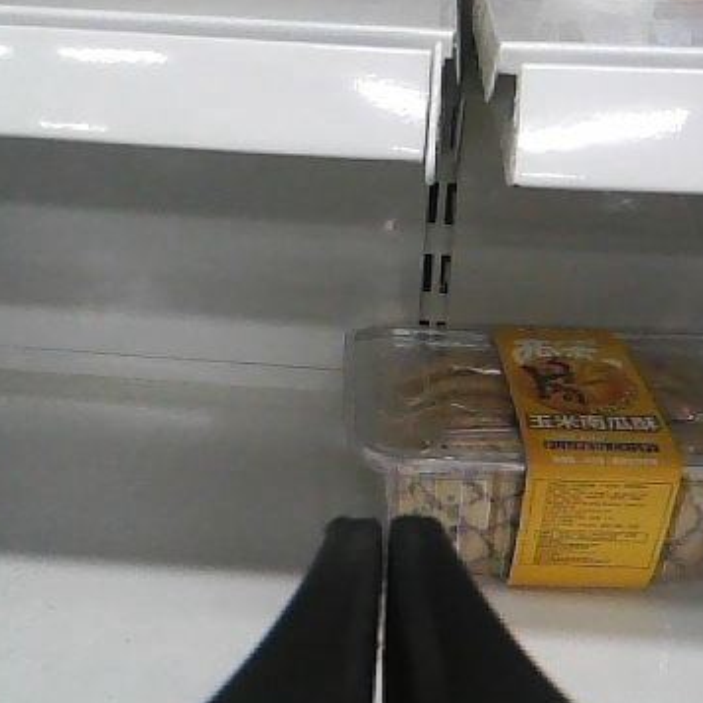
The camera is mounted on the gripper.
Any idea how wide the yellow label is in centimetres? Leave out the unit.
7.2
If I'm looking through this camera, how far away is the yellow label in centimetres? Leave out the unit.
45.4
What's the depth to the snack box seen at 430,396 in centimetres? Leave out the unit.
51.4
